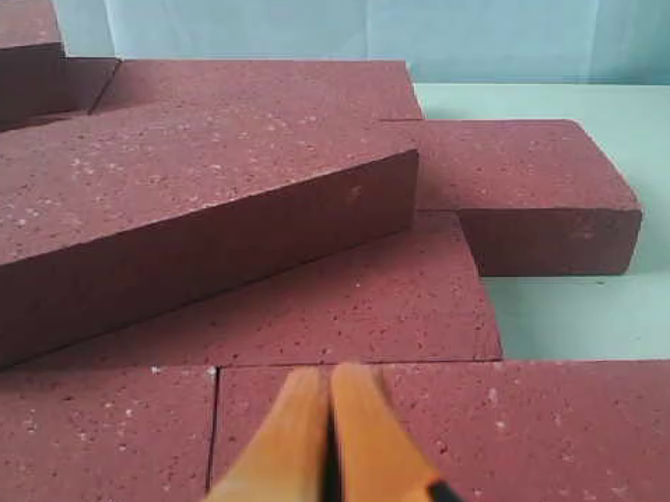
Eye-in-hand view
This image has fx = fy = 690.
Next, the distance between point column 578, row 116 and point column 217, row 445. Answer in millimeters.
482 mm.

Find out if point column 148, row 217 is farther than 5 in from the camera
Yes.

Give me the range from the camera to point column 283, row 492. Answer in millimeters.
78 mm.

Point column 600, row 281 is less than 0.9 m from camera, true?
Yes.

